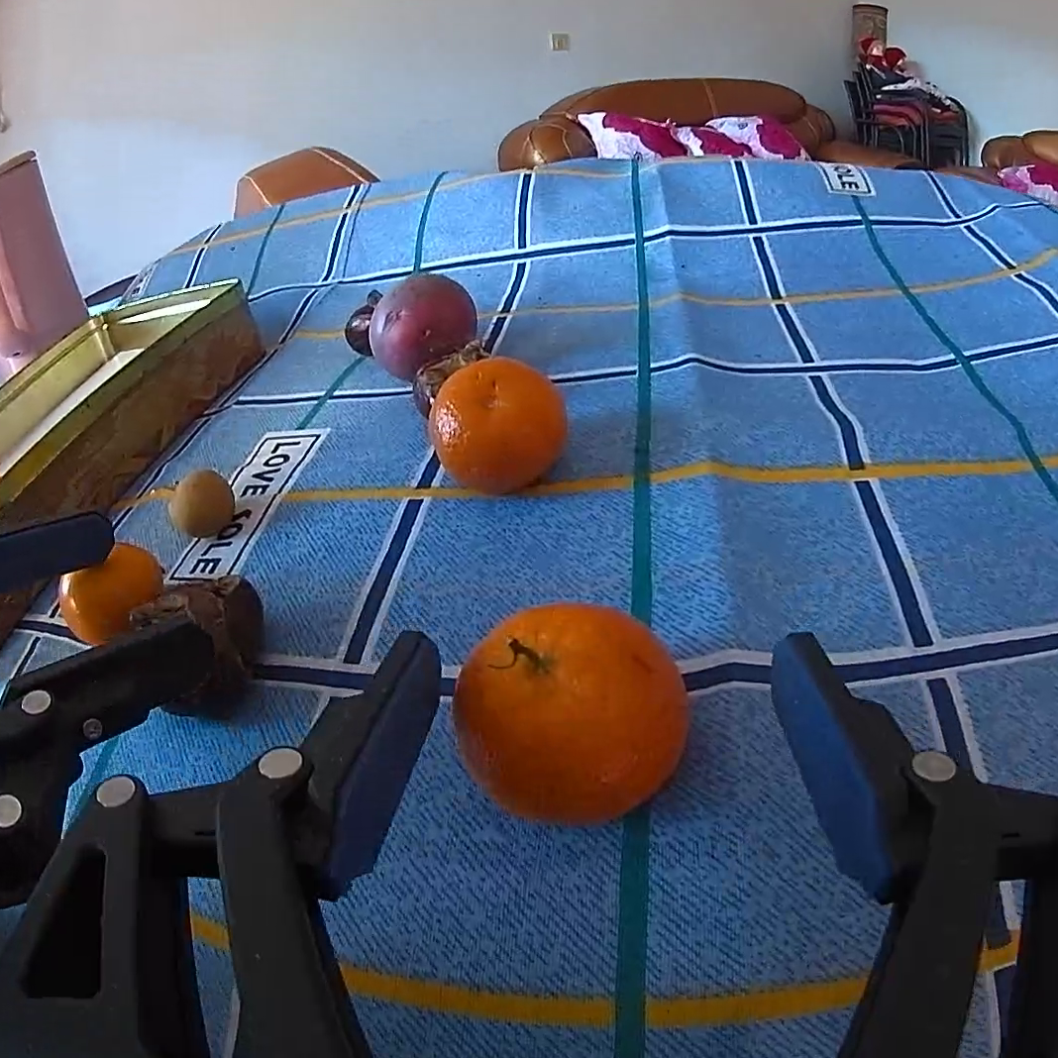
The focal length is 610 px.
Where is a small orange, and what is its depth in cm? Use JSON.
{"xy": [498, 420], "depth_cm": 18.9}
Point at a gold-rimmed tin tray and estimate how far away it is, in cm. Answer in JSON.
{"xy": [152, 357], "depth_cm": 24.8}
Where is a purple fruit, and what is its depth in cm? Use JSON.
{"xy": [422, 321], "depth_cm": 25.3}
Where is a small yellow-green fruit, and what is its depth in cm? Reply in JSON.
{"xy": [201, 504], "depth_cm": 19.2}
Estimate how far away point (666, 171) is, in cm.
39.3
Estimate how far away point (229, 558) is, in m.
0.191
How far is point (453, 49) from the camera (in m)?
2.118
